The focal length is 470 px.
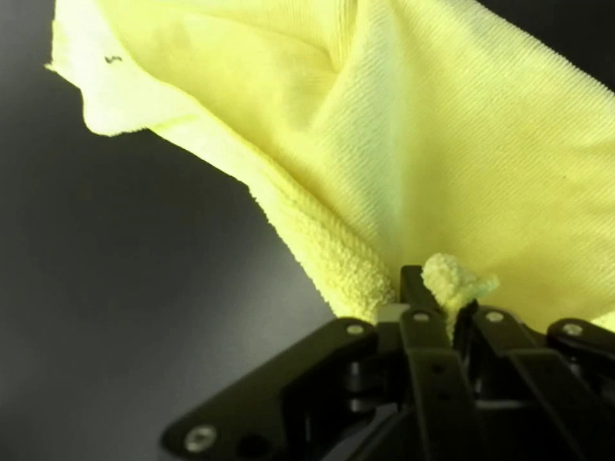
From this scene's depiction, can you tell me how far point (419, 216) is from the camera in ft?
0.645

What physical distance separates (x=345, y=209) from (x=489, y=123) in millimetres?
73

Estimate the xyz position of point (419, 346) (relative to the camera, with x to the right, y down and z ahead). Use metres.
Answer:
(0.026, 0.027, 0.107)

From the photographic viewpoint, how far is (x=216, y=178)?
285mm

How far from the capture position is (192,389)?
1.190 ft

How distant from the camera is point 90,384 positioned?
1.351ft

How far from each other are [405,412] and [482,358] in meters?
0.039

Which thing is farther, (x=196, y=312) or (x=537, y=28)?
(x=196, y=312)

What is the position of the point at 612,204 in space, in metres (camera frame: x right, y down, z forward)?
(0.122, -0.010, 0.179)

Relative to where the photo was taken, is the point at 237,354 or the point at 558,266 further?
the point at 237,354

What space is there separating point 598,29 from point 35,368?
0.481 metres

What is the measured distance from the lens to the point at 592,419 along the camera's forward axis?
0.256 feet

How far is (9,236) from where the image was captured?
1.290 feet

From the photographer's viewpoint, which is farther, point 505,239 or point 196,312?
point 196,312

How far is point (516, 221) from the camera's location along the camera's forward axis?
0.194 m

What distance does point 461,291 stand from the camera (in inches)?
5.57

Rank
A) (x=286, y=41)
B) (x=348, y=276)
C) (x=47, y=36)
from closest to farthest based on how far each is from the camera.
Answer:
(x=348, y=276), (x=286, y=41), (x=47, y=36)

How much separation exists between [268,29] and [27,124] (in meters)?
0.214

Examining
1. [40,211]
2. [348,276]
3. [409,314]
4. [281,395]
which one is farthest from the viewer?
[40,211]

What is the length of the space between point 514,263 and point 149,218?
0.757ft

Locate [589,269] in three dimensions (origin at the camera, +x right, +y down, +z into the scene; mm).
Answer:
(111, 15, 177)

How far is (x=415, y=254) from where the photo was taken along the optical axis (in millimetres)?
194

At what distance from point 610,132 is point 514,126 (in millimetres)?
36
